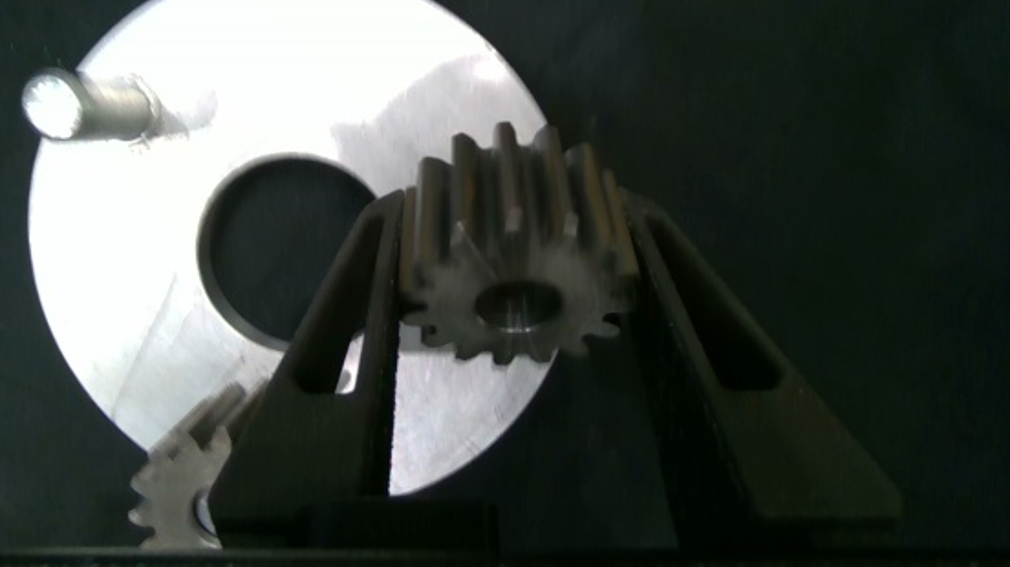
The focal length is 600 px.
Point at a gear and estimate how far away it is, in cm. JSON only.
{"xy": [520, 267], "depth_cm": 9.3}
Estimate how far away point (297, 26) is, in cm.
13.9
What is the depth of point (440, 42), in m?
0.139
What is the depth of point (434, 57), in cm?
13.9
